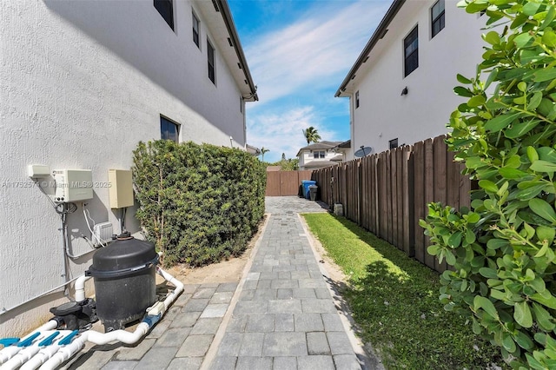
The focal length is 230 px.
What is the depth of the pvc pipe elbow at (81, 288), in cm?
279.5
